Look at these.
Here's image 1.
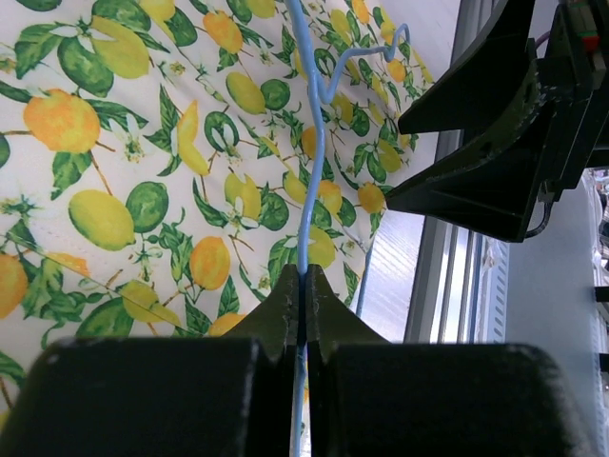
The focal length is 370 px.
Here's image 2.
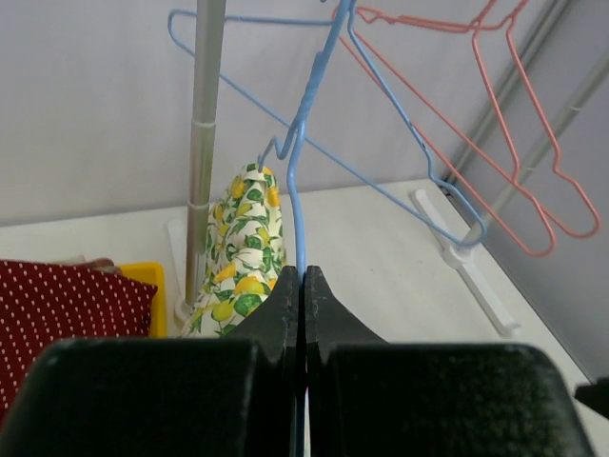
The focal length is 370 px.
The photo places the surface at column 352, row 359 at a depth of 3.4 centimeters.
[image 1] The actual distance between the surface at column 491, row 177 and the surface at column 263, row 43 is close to 14.3 centimeters.
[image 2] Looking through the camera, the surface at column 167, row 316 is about 55.8 centimeters away.
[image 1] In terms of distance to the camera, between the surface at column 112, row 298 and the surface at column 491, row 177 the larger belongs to the surface at column 491, row 177.
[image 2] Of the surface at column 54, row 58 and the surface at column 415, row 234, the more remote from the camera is the surface at column 415, row 234.
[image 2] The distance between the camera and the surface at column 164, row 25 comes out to 48.6 centimeters.
